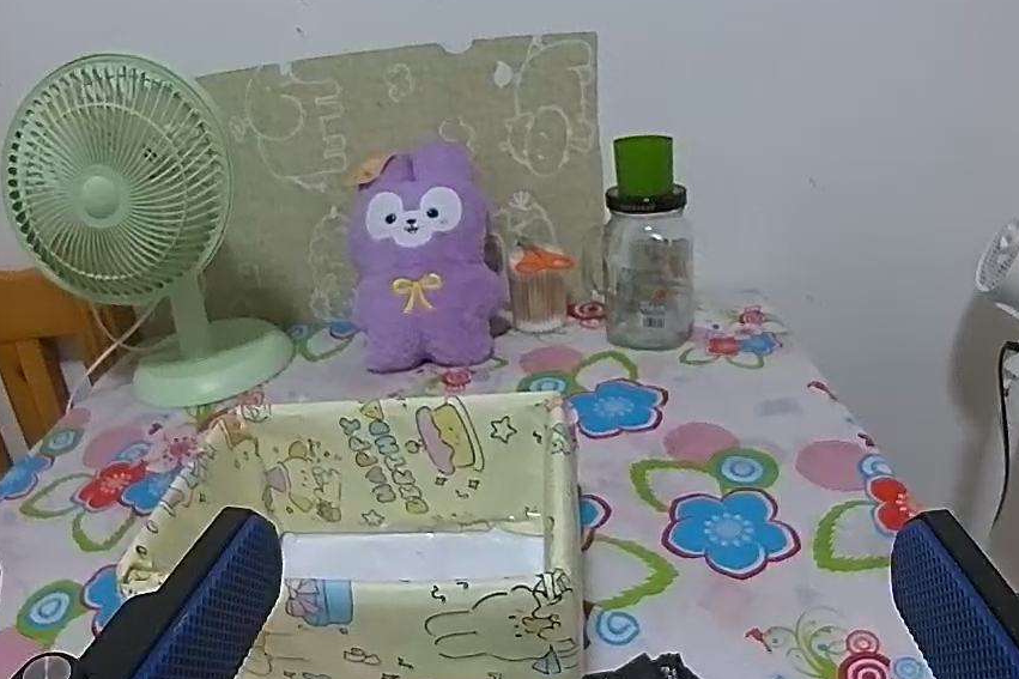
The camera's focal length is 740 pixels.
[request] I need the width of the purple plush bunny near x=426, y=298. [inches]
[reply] Roughly 4.8 inches
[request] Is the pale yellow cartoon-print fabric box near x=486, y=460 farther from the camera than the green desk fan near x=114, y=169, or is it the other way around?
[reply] The green desk fan
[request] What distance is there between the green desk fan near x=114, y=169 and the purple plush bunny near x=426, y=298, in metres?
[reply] Roughly 0.289 metres
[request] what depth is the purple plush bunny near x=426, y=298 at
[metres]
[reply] Roughly 0.631 metres
